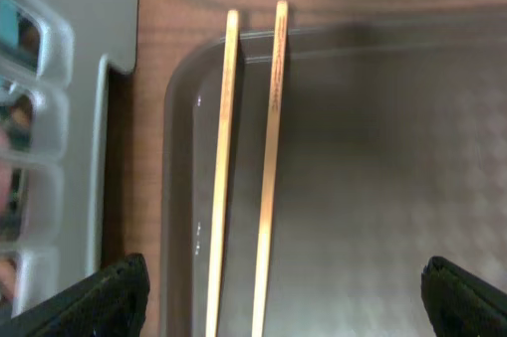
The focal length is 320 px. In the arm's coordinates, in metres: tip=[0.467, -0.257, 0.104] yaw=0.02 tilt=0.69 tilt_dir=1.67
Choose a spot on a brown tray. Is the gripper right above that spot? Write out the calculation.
Brown tray: at (439, 163)
Spot straight below the gripper: (295, 252)
Error right in the image ≈ 0.090 m
Error up in the image ≈ 0.054 m
Image right, in the arm's axes = (cos(yaw), sin(yaw)) = (cos(0.02), sin(0.02)) = (1.000, 0.020)
Image up, in the arm's axes = (-sin(yaw), cos(yaw)) = (-0.020, 1.000)
Move = error right * image right + error up * image up = 0.090 * (1.000, 0.020) + 0.054 * (-0.020, 1.000) = (0.089, 0.056) m
Target = tip + move = (0.467, -0.257) + (0.089, 0.056) = (0.556, -0.201) m
Length of the move = sqrt(0.089^2 + 0.056^2) = 0.105 m
Lined up (within 0.02 m)? 0.105 >= 0.02, so no
